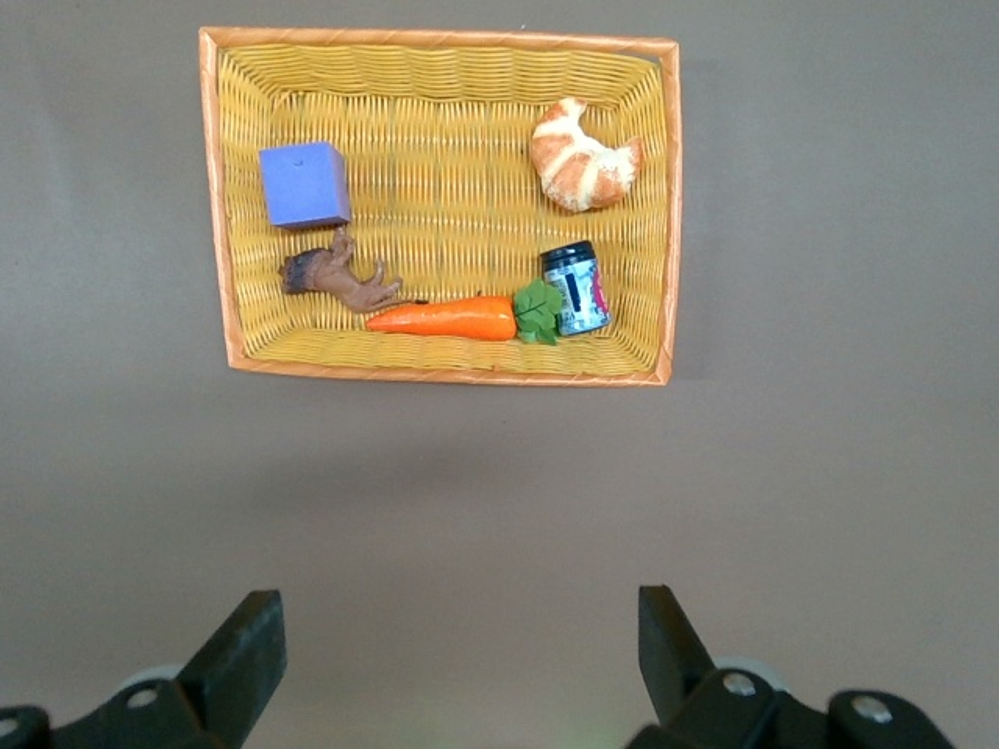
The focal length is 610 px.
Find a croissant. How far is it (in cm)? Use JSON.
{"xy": [584, 175], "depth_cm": 51.6}
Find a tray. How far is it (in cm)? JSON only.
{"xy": [431, 113], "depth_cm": 55.6}
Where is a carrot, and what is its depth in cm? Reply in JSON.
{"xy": [484, 319], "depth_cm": 55.3}
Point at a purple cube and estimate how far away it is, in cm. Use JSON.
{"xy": [303, 175], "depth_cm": 50.7}
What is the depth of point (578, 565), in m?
0.625
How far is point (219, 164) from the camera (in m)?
0.504
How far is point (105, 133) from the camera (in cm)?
56.5
